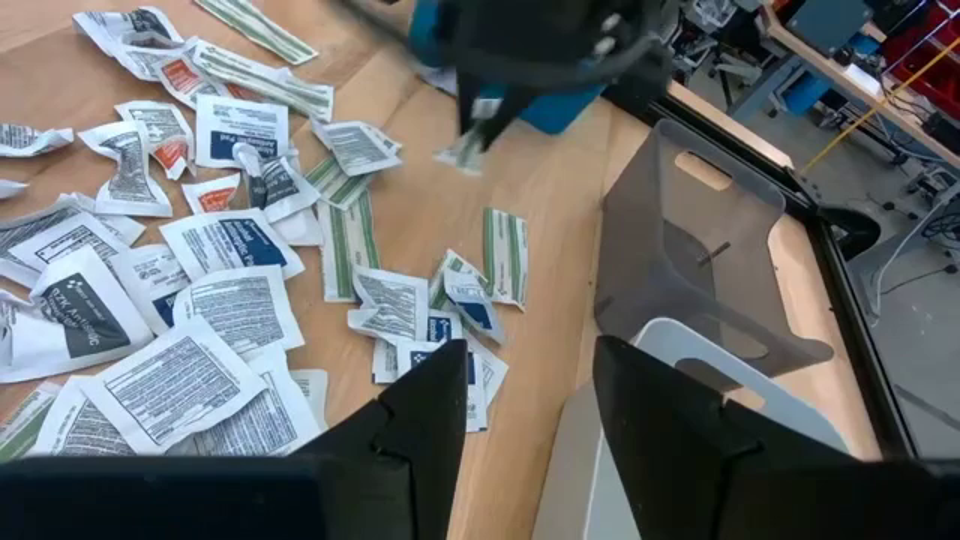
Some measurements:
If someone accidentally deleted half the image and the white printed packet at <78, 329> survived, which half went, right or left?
right

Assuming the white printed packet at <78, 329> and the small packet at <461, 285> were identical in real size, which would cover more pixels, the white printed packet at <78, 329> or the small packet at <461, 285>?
the white printed packet

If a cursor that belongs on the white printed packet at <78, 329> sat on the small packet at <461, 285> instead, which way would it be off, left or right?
right

